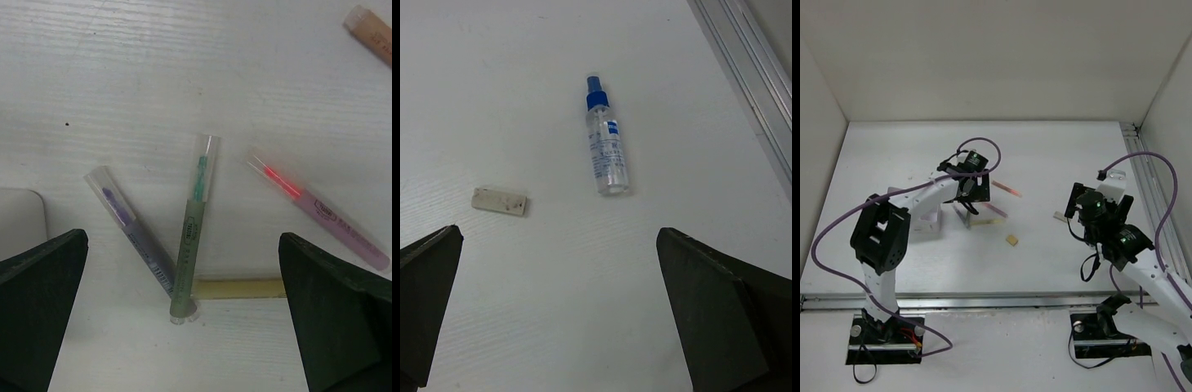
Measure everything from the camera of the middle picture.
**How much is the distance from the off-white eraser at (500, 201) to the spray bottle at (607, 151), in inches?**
Estimated: 4.6 inches.

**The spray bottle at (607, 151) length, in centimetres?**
Maybe 13.2 centimetres.

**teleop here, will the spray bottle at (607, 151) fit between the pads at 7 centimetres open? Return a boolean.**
True

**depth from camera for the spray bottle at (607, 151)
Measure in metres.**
It's roughly 0.327 metres from the lens.

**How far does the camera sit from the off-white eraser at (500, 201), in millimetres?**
It's about 333 millimetres away.

